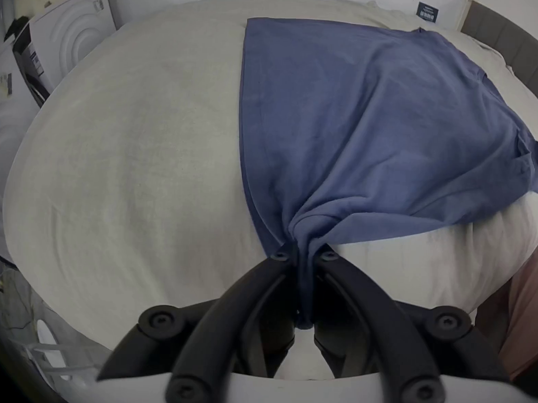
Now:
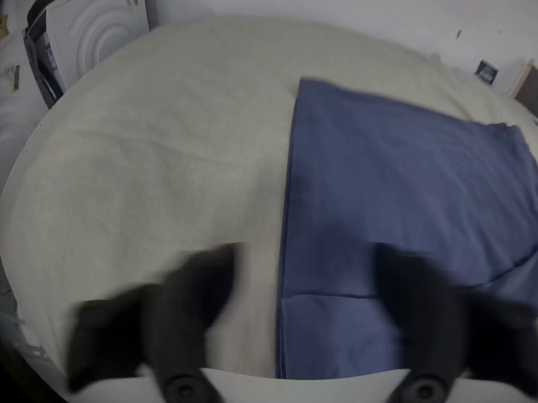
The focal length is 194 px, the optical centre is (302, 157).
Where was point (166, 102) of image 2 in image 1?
[158, 47]
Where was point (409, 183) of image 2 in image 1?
[326, 49]
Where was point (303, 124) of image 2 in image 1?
[252, 35]
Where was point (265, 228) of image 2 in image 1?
[232, 70]
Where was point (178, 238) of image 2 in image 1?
[178, 88]
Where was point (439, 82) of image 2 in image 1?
[367, 14]
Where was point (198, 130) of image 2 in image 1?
[185, 50]
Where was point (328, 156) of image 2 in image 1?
[269, 43]
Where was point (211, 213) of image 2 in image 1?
[199, 73]
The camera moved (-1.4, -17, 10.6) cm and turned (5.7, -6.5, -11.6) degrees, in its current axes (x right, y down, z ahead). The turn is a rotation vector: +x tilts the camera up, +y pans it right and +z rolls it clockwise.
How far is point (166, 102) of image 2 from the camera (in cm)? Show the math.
Match in image 1: (158, 47)
Lens distortion: too large to triangulate
Depth: about 24.2 cm
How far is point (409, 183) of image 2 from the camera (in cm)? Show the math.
Match in image 1: (326, 49)
Lens distortion: too large to triangulate
Depth: about 20.1 cm
